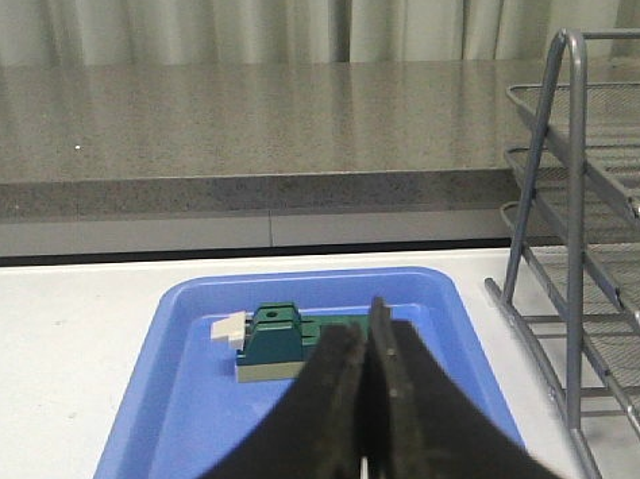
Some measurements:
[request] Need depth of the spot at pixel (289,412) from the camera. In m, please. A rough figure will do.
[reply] 0.09 m
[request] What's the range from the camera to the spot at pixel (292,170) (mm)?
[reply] 706 mm
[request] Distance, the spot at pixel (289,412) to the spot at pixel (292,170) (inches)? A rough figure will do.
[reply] 25 in
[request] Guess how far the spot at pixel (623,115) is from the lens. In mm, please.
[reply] 603 mm
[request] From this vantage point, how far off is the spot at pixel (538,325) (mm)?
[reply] 577 mm
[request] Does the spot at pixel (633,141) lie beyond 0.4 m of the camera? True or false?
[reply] true
